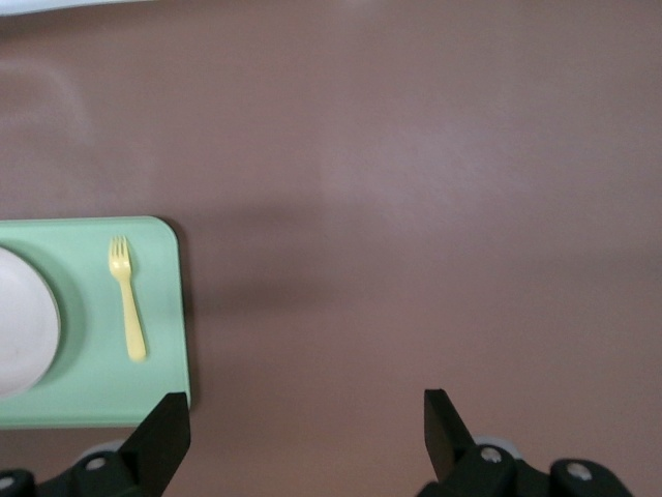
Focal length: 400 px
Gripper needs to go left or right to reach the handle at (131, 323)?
Left
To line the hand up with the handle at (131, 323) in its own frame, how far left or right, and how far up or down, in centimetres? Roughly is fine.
Left by 24 cm; down by 7 cm
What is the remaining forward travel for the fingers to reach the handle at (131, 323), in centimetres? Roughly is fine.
33 cm
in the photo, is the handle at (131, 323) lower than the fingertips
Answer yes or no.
No
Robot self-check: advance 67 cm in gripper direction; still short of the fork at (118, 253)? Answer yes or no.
No
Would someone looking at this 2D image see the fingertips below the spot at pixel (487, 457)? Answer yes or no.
No
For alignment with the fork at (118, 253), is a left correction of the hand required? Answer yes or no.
Yes
